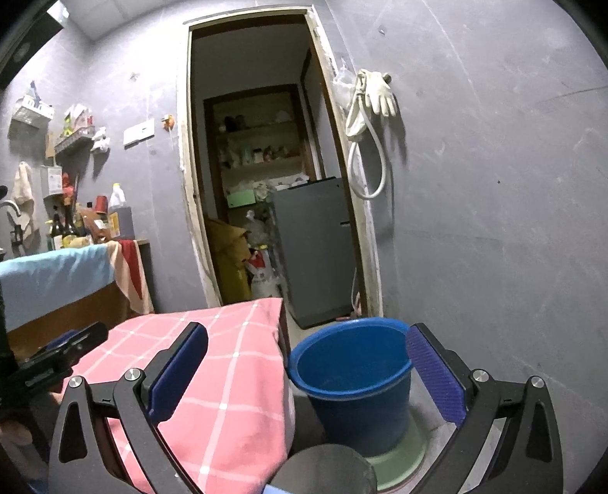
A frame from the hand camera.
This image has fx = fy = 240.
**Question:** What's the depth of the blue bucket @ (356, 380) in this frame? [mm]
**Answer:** 554 mm

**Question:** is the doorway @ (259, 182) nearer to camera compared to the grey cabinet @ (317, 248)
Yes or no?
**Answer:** no

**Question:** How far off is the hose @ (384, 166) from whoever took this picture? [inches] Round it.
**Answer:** 34 in

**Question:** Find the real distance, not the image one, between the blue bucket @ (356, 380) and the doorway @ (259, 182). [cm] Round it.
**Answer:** 195 cm

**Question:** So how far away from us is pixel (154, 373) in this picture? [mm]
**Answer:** 64 mm

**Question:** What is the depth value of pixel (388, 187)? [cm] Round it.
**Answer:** 95 cm

